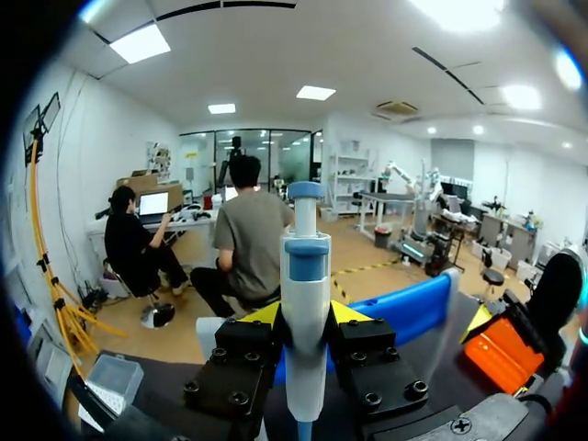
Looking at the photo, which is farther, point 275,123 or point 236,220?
point 275,123

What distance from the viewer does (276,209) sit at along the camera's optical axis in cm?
122.7

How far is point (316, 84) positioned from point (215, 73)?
1636 mm

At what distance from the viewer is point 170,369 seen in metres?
0.263

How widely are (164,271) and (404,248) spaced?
2890 millimetres

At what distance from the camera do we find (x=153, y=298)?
1348 millimetres

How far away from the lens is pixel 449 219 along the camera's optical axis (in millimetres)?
1703

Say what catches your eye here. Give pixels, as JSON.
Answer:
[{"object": "pipette", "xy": [305, 313]}]

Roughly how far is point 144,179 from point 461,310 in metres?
3.745

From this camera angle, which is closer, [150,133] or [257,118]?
[150,133]

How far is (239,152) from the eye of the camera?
8.722 ft

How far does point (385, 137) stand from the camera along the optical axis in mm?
4507

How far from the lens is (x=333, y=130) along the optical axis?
422.8cm

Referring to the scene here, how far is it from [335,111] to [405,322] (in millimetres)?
4896

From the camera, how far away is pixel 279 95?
311.4cm

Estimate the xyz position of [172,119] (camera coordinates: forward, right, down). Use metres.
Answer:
(3.582, -3.370, -2.832)

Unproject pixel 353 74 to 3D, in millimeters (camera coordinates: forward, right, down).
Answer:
(2100, 723, -2248)
